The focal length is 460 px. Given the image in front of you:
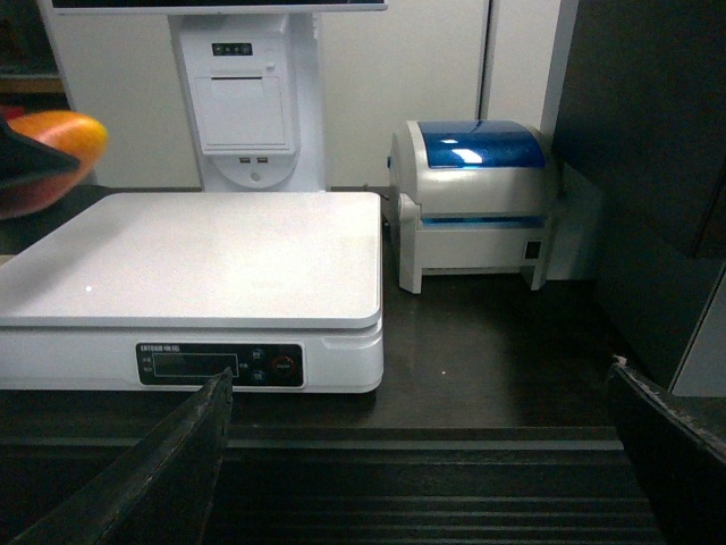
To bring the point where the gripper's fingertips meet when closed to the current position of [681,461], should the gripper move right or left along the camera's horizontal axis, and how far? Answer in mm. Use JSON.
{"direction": "right", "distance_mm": 44}

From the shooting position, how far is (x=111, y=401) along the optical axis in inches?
15.17

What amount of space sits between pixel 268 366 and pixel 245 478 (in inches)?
4.40

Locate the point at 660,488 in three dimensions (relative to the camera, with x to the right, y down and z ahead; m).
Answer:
(0.053, 0.038, 0.083)

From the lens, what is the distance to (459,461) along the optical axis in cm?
38.9

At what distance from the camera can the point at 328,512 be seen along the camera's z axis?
1.346ft

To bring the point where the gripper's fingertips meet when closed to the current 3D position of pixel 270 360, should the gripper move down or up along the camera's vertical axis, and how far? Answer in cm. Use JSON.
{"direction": "down", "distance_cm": 3.7}

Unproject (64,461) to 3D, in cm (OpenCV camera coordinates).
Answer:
(-25.4, 14.8, 37.8)

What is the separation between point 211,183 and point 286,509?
0.459 metres

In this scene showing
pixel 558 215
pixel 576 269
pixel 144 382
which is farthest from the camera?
pixel 576 269

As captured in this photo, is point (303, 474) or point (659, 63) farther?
point (303, 474)

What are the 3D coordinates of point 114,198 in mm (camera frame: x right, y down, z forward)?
(-323, -108, 574)

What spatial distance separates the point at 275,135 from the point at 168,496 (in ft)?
1.864

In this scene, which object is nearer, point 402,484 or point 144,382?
point 144,382

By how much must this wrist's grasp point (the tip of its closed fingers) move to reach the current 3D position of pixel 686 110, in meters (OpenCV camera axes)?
(0.181, -0.127, 0.171)

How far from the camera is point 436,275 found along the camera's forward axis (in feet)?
1.889

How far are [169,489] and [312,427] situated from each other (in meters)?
0.304

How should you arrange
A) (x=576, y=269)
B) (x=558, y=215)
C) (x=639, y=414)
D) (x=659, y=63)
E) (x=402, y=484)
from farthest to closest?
1. (x=576, y=269)
2. (x=558, y=215)
3. (x=402, y=484)
4. (x=659, y=63)
5. (x=639, y=414)

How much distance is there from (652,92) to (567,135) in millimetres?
150

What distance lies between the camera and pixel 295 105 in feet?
1.934

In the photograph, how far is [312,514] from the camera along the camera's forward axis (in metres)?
0.411

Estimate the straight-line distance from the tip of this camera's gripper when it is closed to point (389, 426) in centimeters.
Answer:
28.4

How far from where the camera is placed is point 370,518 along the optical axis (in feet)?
1.354

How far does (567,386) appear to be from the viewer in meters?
0.405

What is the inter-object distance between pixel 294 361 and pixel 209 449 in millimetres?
271

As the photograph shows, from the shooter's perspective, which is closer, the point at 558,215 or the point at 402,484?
the point at 402,484

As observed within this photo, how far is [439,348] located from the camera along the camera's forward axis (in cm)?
45.5
